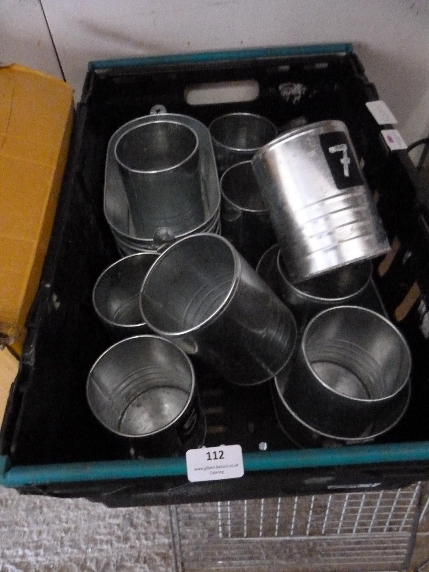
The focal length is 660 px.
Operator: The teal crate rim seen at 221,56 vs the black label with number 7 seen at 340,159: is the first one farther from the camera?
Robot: yes
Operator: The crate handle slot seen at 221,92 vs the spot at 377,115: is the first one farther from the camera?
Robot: yes
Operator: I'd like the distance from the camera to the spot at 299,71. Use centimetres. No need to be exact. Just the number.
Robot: 93
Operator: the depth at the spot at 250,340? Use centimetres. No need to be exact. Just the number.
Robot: 70
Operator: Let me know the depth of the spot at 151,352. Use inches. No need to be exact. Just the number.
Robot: 31
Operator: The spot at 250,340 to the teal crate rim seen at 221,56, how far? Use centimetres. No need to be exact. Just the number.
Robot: 43
